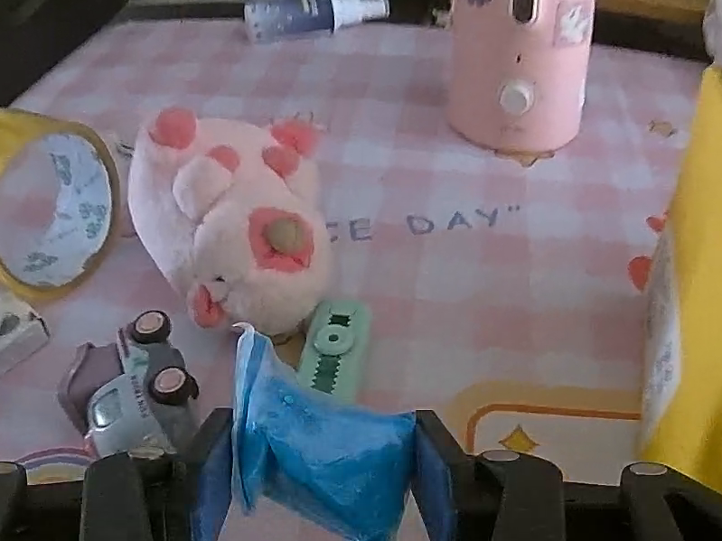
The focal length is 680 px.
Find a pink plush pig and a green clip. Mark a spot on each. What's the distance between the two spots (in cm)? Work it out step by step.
Pink plush pig: pixel (236, 227), depth ≈ 25.6 cm
Green clip: pixel (338, 356), depth ≈ 26.0 cm
Difference across the image ≈ 6.3 cm
Depth difference = 26.0 − 25.6 = 0.4 cm
Straight-line distance = √(difference across the image² + depth difference²) = √(6.3² + 0.4²) = 6.3 cm
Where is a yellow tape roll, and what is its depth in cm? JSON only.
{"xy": [26, 198], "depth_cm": 38.8}
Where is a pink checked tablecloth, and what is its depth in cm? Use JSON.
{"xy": [480, 281], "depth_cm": 30.9}
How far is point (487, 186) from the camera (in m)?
0.365
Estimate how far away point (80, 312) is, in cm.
30.9
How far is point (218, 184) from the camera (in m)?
0.265
